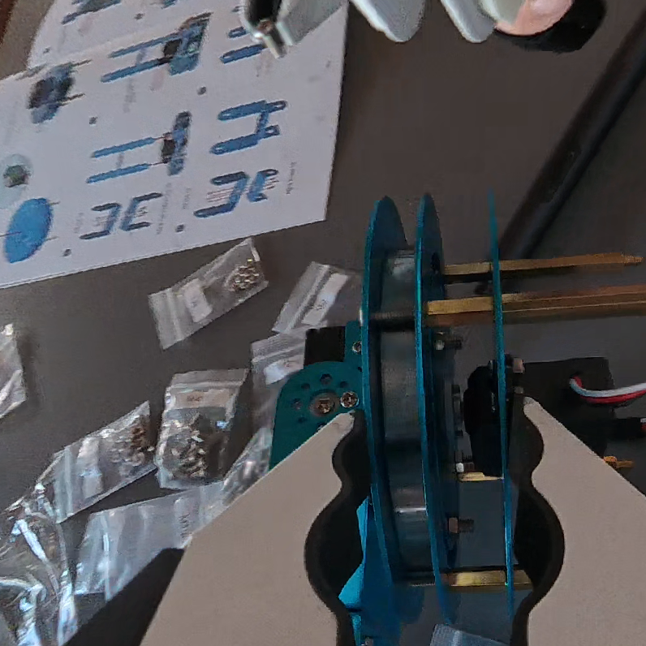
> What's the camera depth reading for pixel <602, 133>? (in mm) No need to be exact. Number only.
291
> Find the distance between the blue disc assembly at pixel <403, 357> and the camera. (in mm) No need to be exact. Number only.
143
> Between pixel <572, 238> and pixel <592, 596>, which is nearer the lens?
pixel <592, 596>
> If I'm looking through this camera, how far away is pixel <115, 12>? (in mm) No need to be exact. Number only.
589
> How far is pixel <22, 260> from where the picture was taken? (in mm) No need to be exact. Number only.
474
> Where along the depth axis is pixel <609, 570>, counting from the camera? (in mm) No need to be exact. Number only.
77
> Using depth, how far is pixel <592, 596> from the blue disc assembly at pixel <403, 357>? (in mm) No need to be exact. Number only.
76
